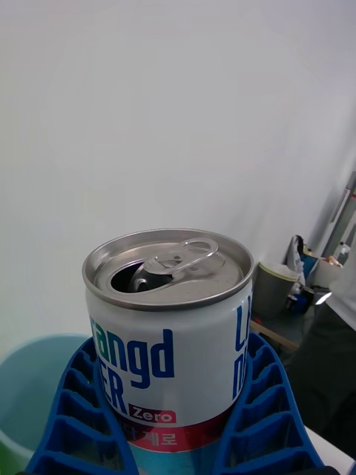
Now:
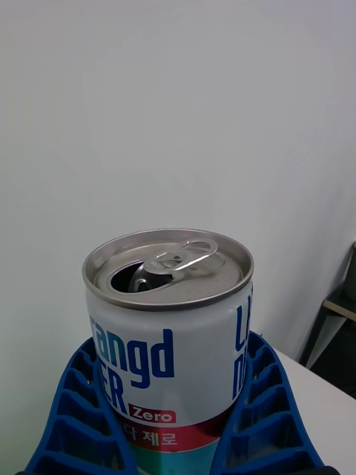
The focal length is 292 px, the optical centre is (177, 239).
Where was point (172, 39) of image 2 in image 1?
[99, 90]
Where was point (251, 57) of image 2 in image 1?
[160, 107]
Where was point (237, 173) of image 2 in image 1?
[147, 187]
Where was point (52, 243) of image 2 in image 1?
out of view
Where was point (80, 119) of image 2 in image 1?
[27, 132]
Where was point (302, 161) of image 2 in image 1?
[204, 186]
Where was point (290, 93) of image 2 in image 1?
[192, 135]
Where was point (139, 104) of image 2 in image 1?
[71, 128]
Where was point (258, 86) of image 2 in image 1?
[166, 127]
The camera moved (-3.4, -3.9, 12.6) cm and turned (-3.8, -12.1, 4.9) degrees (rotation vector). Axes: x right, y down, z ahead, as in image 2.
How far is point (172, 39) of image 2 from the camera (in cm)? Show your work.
In image 1: (99, 90)
Lens distortion: small
With the camera's turn undone = (99, 90) rotated by (3.8, 12.1, -4.9) degrees = (148, 76)
Disparity in y = 76 - 39 = 37 px
Pixels from centre = 76 - 239 = -163 px
Depth = (focal length * move down - pixels from centre * move ahead) / disparity = (292 * (-3.9) - (-163) * 12.6) / 37 = (-1138.8 - (-2053.8)) / 37 = 915 / 37 = 24.7 cm
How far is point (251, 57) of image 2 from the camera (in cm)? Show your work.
In image 1: (160, 107)
Lens distortion: small
With the camera's turn undone = (160, 107) rotated by (3.8, 12.1, -4.9) degrees = (210, 81)
Disparity in x = 210 - 251 = -41 px
Pixels from centre = 210 - 177 = 33 px
Depth = (focal length * move right - pixels from centre * move ahead) / disparity = (292 * (-3.4) - 33 * 12.6) / (-41) = (-992.8 - 415.8) / (-41) = -1408.6 / (-41) = 34.4 cm
